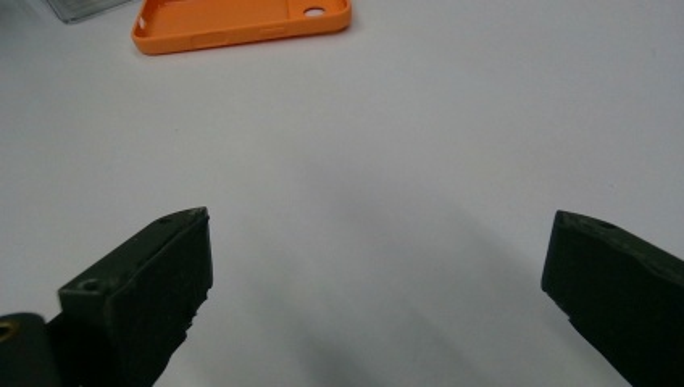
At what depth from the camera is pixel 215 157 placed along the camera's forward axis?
0.605 ft

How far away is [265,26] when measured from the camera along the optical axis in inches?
9.37

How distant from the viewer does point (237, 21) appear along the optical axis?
10.24 inches

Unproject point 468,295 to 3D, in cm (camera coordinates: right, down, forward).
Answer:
(4.9, 4.0, 13.6)

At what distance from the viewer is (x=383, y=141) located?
187 millimetres

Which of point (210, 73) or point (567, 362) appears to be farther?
point (210, 73)

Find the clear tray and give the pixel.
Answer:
[83, 8]

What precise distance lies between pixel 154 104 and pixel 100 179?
5.9cm

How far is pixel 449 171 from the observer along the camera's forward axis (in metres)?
0.17

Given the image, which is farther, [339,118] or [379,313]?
[339,118]

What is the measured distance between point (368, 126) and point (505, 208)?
0.08 metres

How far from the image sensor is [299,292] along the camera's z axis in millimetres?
140

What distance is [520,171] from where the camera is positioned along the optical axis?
172 millimetres

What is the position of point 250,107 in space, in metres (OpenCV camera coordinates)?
(-0.054, -0.051, 0.207)

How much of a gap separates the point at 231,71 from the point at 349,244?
0.15 m

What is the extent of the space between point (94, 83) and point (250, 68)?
102mm

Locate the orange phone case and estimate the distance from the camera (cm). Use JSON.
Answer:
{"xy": [244, 21], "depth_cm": 26.0}

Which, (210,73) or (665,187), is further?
(210,73)

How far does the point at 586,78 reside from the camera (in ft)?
0.70
